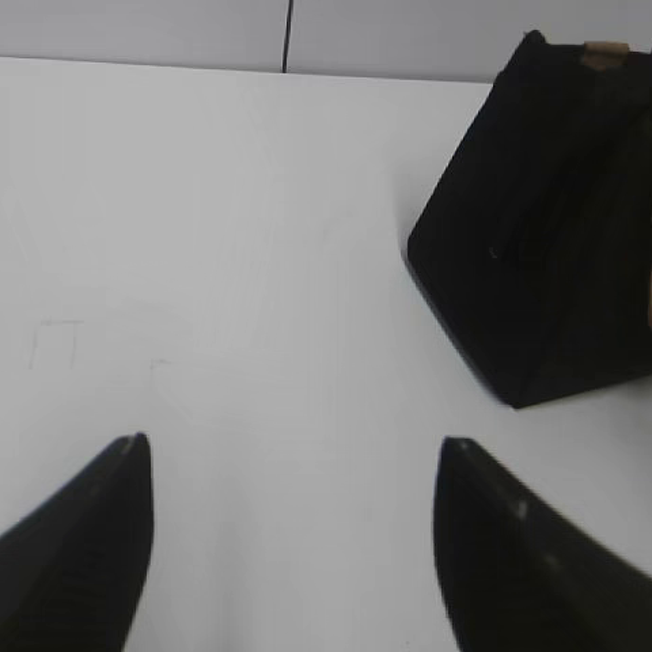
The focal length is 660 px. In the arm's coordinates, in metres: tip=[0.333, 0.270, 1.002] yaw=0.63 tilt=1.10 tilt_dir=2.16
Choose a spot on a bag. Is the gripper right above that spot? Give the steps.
Bag: pixel (567, 231)
Where the gripper would land: below the image
Offset right in the image: about 0.152 m
Offset up in the image: about 0.207 m
Image right, in the arm's axes = (cos(yaw), sin(yaw)) = (cos(0.63), sin(0.63)) = (0.808, 0.589)
Image up, in the arm's axes = (-sin(yaw), cos(yaw)) = (-0.589, 0.808)
Move = offset right * image right + offset up * image up = 0.152 * (0.808, 0.589) + 0.207 * (-0.589, 0.808) = (0.001, 0.257) m
New position = tip + move = (0.333, 0.270) + (0.001, 0.257) = (0.334, 0.527) m
Length of the move = sqrt(0.001^2 + 0.257^2) = 0.257 m
Lined up (within 0.02 m)? 0.257 >= 0.02, so no
